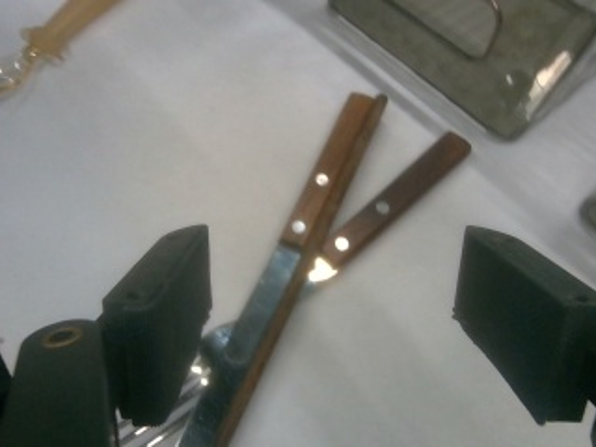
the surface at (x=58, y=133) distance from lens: 21.9 cm
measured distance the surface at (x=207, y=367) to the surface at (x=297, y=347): 3.7 cm
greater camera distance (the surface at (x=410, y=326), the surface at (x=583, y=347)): the surface at (x=410, y=326)
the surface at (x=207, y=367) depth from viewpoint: 16.1 cm
